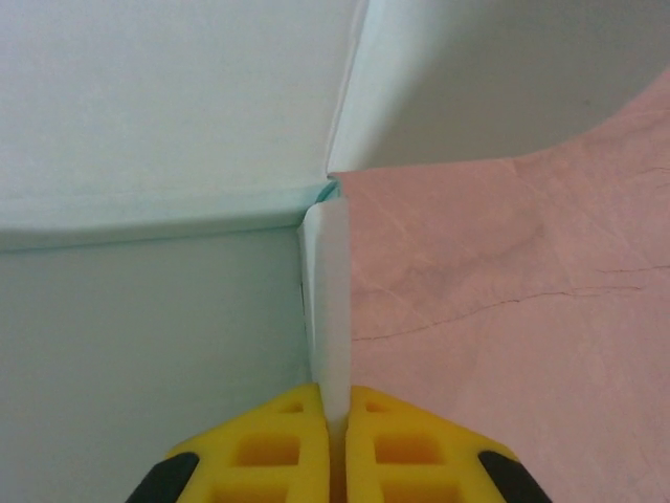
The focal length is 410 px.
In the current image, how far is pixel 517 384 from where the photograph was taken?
0.434 ft

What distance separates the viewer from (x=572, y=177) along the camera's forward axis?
0.142 m

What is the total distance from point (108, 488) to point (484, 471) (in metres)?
0.081

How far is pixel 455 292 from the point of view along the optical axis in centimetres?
12.8

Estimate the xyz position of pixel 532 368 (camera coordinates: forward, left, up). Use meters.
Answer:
(0.134, -0.066, -0.038)

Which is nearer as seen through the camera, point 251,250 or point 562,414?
point 251,250

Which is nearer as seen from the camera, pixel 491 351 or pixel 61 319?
pixel 61 319

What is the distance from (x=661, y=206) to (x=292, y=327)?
0.476ft

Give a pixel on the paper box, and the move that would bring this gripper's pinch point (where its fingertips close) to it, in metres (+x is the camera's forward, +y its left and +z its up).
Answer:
[157, 314], offset (0.003, 0.042, 0.021)

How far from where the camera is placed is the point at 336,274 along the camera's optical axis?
0.109m

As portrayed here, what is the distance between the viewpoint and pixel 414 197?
0.416 ft

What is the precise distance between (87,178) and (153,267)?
0.93 inches

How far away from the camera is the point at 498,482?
0.183 ft

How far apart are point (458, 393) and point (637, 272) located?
8.2 cm

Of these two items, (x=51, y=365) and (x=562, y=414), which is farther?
(x=562, y=414)

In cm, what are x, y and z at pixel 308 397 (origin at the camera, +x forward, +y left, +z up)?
(8.4, 0.4, -2.9)

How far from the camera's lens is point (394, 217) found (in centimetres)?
12.5

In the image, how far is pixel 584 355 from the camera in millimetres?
139
